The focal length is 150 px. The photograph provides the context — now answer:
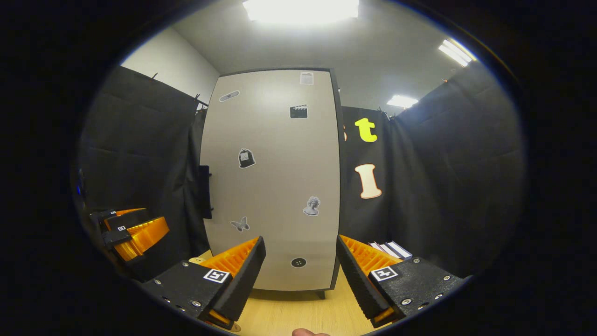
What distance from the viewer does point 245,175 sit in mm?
348

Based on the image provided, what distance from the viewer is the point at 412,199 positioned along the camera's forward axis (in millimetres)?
808

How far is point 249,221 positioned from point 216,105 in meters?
0.380

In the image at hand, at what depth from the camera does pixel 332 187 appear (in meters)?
0.357

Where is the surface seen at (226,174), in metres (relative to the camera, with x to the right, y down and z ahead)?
(-0.182, 0.009, 0.344)

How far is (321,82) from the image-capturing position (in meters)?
0.379

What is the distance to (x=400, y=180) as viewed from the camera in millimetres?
925

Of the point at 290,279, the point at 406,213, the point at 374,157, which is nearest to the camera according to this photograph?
the point at 290,279

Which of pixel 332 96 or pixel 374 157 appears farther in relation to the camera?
pixel 374 157

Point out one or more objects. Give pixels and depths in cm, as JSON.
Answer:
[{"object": "cabinet door", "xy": [274, 187], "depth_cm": 35.1}]

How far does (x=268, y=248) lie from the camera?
339 mm

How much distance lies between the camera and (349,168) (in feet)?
4.127

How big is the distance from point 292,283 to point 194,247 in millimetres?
1109

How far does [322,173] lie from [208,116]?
14.49 inches

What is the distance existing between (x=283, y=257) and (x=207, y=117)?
1.618ft

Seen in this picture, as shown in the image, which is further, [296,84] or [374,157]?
[374,157]

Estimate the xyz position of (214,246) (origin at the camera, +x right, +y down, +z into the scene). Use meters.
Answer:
(-0.241, 0.242, 0.326)

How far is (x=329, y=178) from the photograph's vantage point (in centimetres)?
35.9
